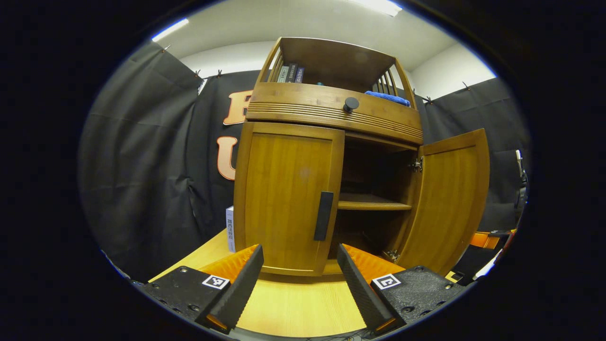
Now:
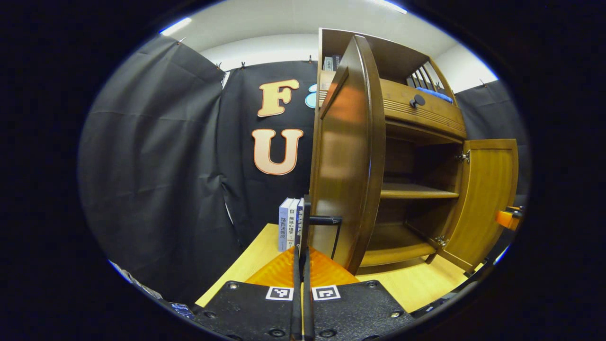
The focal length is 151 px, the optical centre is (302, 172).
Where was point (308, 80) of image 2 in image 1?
hidden
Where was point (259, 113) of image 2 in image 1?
[225, 122]
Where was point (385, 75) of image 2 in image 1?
[349, 82]
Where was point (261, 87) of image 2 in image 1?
[230, 96]
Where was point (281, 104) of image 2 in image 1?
[245, 113]
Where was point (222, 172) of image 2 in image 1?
[190, 175]
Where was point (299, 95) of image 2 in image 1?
hidden
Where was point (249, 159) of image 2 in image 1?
[214, 164]
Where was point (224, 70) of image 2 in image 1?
[202, 77]
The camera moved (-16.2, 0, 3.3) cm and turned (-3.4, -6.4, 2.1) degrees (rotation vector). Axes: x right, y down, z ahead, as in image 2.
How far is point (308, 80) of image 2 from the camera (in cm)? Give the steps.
Match in image 1: hidden, so can't triangulate
Estimated depth ≈ 83.3 cm
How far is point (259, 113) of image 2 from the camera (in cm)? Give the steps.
Match in image 1: (225, 122)
Lens distortion: too large to triangulate
Estimated depth ≈ 88.9 cm
